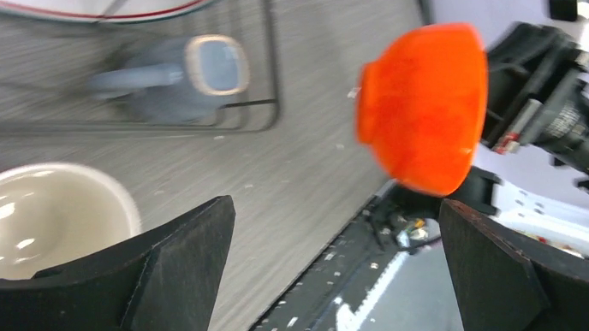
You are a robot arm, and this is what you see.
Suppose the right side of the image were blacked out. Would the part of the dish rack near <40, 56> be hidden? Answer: no
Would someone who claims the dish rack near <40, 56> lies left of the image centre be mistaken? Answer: no
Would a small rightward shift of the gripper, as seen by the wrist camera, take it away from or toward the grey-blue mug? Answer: away from
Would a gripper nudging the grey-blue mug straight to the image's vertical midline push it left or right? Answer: right
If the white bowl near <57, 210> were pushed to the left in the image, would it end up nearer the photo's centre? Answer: no
